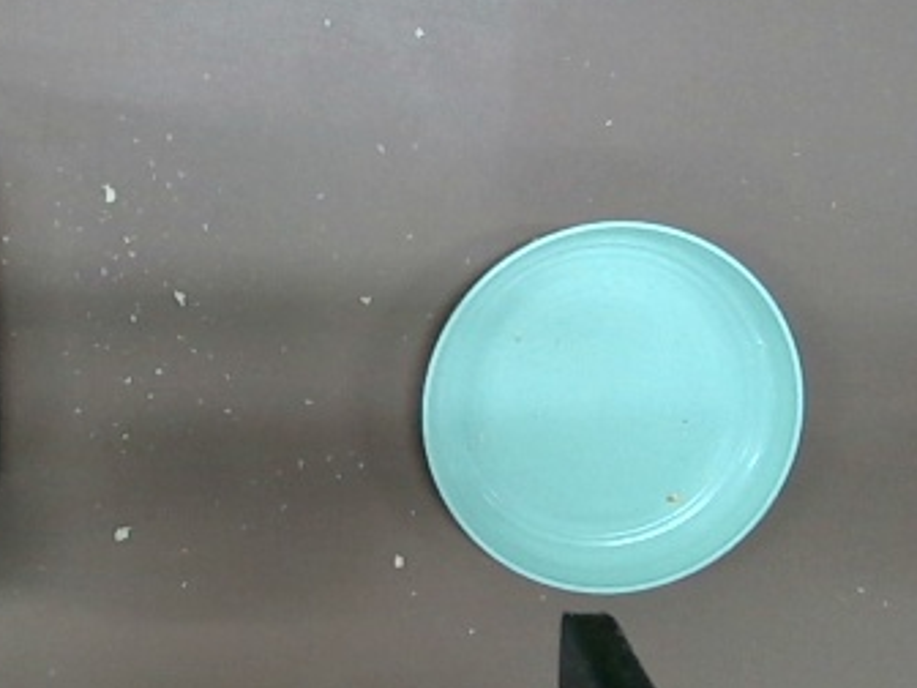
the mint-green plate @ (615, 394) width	19.9cm
